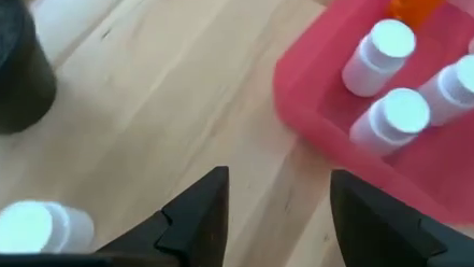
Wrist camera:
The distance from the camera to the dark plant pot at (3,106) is 24.8 cm.
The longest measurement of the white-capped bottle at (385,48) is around 7.4 cm.
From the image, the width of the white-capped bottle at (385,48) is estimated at 3.7 cm.
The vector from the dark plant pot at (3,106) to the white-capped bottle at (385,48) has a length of 28.7 cm.
